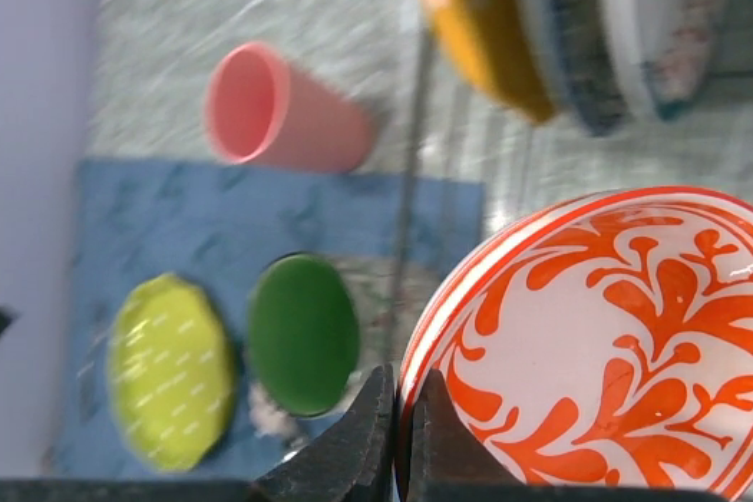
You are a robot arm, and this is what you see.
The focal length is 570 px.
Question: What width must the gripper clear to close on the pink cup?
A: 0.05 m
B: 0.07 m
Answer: B: 0.07 m

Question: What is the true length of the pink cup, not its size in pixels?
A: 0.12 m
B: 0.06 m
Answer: A: 0.12 m

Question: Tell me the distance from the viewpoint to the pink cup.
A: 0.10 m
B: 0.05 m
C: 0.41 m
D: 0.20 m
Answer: C: 0.41 m

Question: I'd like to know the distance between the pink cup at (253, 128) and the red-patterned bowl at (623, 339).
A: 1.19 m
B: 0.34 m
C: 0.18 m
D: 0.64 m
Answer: B: 0.34 m

